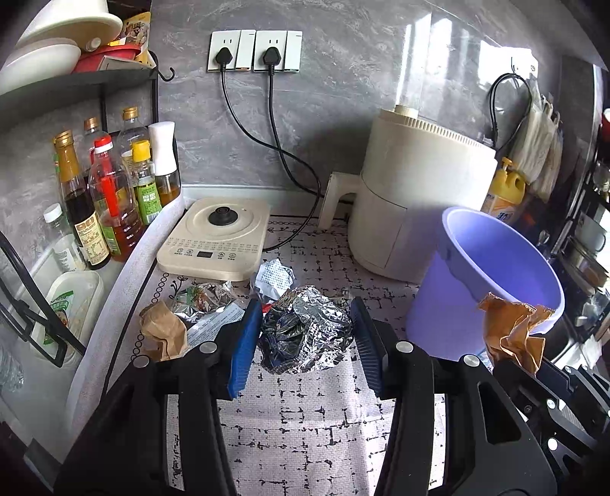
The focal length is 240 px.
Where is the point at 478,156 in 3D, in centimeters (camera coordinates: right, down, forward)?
(22.9, -11.6, 23.0)

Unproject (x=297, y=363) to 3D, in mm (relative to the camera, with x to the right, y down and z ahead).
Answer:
(-3, 53, 95)

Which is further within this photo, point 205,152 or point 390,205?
point 205,152

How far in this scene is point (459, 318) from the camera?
0.19 metres

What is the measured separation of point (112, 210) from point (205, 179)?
0.23 meters

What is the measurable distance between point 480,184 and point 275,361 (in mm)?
337

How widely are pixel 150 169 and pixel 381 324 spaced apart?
17.13 inches

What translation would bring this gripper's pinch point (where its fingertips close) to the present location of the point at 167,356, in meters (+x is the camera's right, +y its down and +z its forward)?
(-0.136, 0.077, 0.054)

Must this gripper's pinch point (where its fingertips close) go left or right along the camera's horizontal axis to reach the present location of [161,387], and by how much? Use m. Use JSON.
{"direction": "left", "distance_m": 0.051}

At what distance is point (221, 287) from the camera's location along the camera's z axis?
11.16 inches

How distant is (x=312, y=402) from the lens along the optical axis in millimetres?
210

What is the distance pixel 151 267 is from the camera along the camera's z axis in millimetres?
333

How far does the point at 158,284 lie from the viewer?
1.014ft

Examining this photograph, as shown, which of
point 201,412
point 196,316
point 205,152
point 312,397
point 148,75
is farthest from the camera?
point 205,152

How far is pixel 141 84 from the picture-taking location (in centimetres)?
31.0

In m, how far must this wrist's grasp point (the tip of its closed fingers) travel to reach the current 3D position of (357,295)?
0.23

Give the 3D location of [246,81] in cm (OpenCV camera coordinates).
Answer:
(-11.1, -31.0, 35.8)

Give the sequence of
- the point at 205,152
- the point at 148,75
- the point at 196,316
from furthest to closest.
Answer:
the point at 205,152 > the point at 148,75 > the point at 196,316

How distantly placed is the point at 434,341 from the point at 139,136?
56.3cm

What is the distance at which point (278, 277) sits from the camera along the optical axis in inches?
11.06

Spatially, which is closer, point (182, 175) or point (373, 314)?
point (373, 314)

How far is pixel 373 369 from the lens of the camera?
0.08 meters

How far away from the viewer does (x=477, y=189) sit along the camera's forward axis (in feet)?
0.85

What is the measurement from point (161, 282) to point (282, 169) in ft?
1.06

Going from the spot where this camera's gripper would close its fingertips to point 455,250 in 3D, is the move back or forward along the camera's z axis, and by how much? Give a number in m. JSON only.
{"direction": "forward", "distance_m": 0.046}

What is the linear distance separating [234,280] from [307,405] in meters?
0.20

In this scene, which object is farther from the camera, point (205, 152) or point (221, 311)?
point (205, 152)
